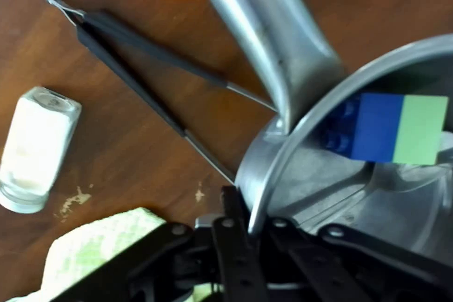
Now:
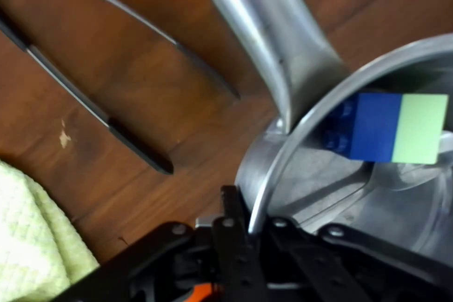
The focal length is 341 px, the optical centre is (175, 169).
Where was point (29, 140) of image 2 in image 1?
[173, 196]
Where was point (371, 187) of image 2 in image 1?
moved
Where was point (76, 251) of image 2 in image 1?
hidden
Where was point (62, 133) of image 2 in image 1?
[198, 191]
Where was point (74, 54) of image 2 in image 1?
[215, 133]
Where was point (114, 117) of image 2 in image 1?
hidden
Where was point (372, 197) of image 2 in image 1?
moved
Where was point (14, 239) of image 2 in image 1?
hidden
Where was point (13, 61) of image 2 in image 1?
[169, 140]
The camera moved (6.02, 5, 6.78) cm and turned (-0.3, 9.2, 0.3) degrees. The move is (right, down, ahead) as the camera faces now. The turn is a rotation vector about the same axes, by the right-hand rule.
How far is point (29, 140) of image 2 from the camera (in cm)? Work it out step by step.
In image 1: (173, 196)
Lens distortion: small
Corrected for the turn = (173, 196) rotated by (0.3, -9.2, -0.3) degrees = (118, 195)
Parallax in x = 118 - 29 = 89 px
Pixels from centre = 118 - 175 = -57 px
Depth = (focal length · move right - pixels from centre · move ahead) / parallax = (341 · 6.02 - (-57) · 6.78) / 89 = (2052.82 - (-386.46)) / 89 = 2439.28 / 89 = 27.4 cm
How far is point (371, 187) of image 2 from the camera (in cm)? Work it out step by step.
In image 1: it moved, so can't triangulate
Depth ≈ 19.2 cm
